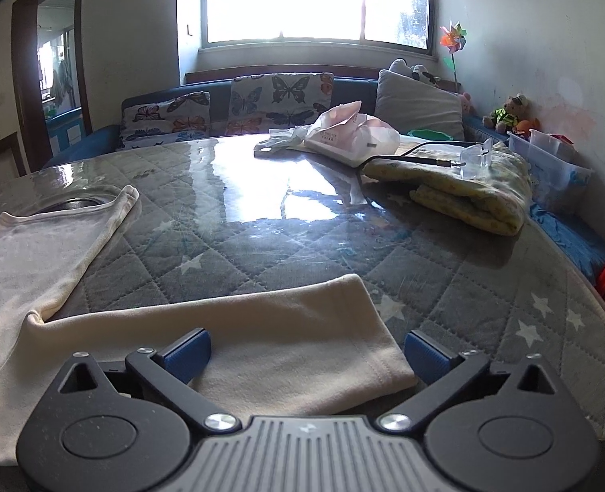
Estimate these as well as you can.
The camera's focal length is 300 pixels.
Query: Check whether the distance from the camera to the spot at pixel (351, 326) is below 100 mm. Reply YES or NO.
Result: NO
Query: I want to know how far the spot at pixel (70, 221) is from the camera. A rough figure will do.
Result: about 283 mm
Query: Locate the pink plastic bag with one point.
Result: (348, 133)
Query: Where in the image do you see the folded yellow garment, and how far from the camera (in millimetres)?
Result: (469, 189), 252 mm
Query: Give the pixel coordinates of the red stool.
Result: not in the image
